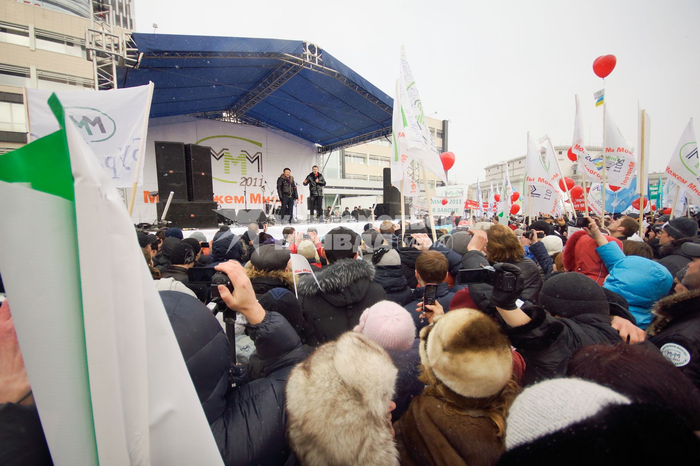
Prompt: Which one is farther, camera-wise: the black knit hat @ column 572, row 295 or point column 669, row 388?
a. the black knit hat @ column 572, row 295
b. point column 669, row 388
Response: a

